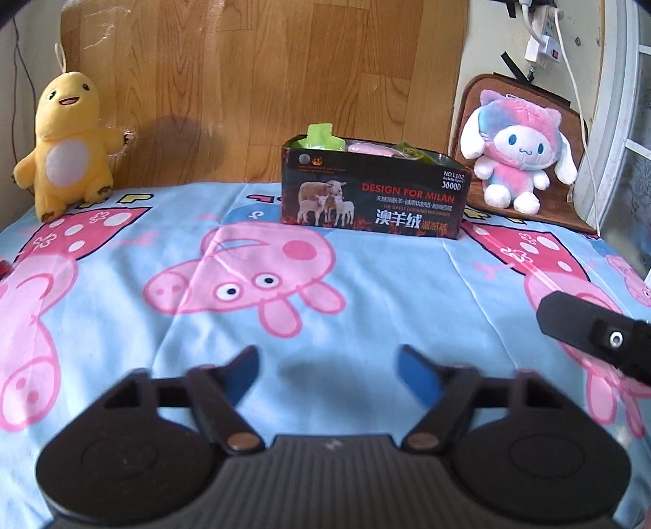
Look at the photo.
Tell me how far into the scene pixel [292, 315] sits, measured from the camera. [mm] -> 206mm
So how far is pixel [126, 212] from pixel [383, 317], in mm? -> 339mm
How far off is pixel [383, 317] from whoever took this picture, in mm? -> 213mm
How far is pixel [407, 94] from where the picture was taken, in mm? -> 436mm
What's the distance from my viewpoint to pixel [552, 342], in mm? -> 201mm
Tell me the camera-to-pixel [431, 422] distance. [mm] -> 64mm
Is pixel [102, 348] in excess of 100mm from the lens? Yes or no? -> yes
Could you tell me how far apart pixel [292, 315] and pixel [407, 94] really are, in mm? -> 440mm
